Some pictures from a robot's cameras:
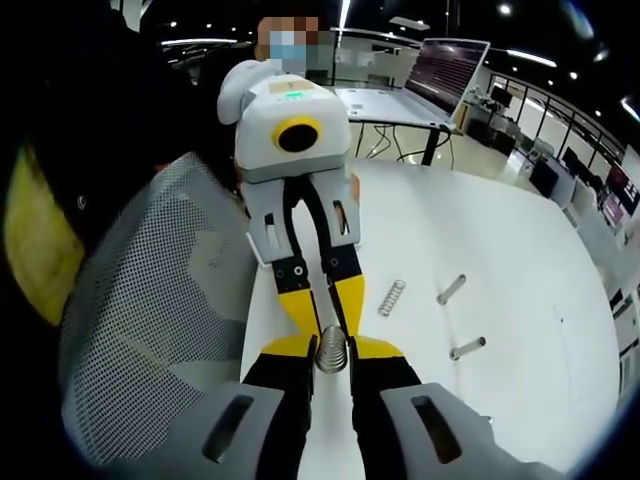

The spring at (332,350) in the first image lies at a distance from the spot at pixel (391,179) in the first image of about 42.4 cm.
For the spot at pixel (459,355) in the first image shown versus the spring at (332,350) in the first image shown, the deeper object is the spot at pixel (459,355) in the first image shown.
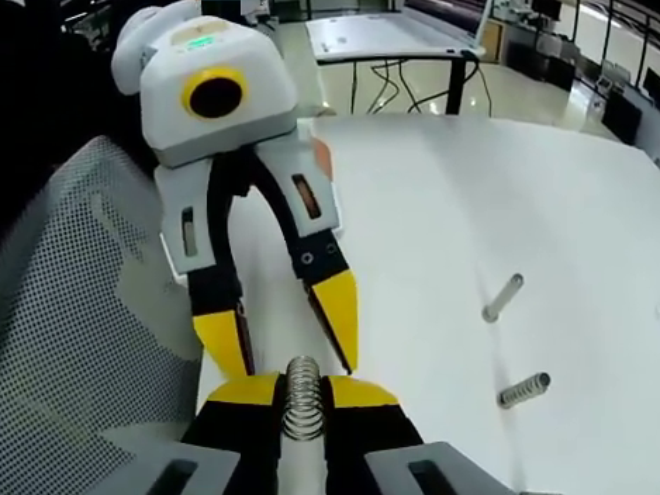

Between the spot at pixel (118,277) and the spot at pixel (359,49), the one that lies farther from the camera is the spot at pixel (359,49).
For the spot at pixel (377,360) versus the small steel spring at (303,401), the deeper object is the spot at pixel (377,360).
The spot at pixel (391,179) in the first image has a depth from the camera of 44.9 cm.
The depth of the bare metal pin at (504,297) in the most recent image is 21.2 cm.
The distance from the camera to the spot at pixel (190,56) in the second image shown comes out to 8.8 cm.
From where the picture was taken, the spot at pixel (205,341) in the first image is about 19.4 cm away.
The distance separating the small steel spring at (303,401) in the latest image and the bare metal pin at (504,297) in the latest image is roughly 18.7 cm.
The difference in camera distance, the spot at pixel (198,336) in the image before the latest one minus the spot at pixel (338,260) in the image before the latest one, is 4.6 cm.
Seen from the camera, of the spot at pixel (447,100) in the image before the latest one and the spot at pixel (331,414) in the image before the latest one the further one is the spot at pixel (447,100) in the image before the latest one.
